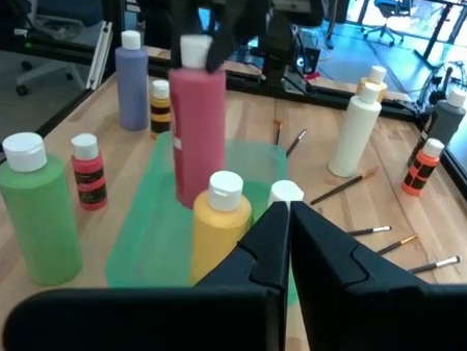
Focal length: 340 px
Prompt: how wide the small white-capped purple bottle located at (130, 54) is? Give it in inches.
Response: 1.8 in

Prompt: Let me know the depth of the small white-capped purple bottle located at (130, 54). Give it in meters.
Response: 0.522 m

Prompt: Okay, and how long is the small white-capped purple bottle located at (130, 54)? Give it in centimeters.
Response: 16.6 cm

